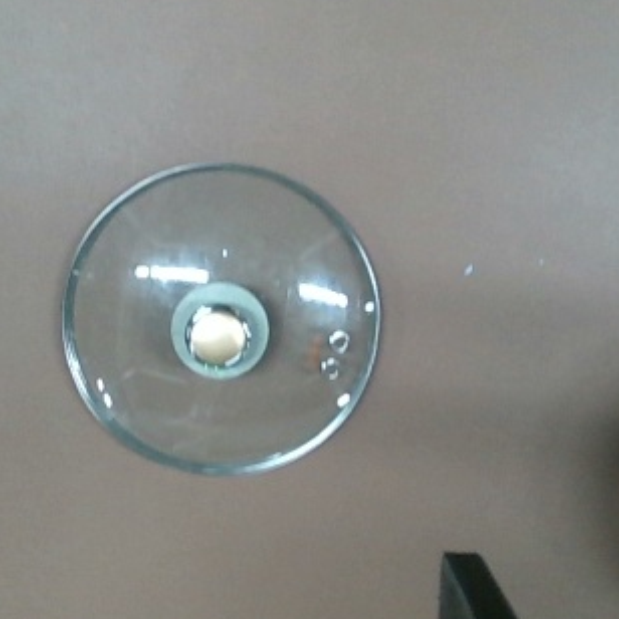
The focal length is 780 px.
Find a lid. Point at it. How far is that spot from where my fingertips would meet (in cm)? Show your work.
Where the fingertips would meet: at (212, 594), depth ≈ 16.4 cm
Lid: at (222, 302), depth ≈ 54.1 cm
Ahead = object depth - fingertip depth = 54.1 - 16.4 = 37.7 cm
Right of the fingertips ≈ -1.7 cm
Down from the fingertips ≈ -6.1 cm
Distance = √(ahead² + right² + down²) = √(37.7² + (-1.7)² + (-6.1)²) = 38.2 cm
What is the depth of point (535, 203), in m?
0.58
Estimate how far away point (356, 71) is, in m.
0.57
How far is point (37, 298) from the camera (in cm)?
59.0
